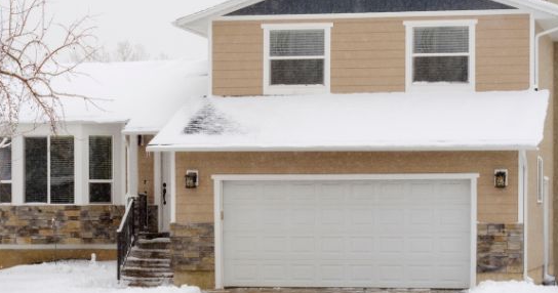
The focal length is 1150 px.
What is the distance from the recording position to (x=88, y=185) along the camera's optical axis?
24656mm

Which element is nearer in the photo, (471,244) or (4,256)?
(471,244)

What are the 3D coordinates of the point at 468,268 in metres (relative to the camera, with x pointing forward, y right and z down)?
(19.76, 3.23, 2.09)

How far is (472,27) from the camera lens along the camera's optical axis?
2076cm

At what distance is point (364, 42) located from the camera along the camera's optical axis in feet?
69.0

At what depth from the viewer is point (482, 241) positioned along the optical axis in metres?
19.6

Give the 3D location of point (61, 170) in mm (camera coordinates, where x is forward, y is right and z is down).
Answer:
(24677, -4713, 522)

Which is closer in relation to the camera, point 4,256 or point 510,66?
point 510,66

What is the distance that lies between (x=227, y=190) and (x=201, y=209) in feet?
1.89

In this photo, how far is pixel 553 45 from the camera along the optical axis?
80.3 feet

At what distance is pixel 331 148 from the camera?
19.4 meters

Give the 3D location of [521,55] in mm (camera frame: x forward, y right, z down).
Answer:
(20480, 4300, -1611)

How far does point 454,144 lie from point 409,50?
2645mm

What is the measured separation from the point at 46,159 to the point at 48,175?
0.36 metres

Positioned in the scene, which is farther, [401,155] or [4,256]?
[4,256]

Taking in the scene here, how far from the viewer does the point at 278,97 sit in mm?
21329

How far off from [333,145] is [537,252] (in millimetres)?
4791

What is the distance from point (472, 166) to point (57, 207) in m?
9.50

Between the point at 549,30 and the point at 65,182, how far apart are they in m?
10.6

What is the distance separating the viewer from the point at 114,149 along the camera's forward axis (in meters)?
24.7

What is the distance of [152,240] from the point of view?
2290cm
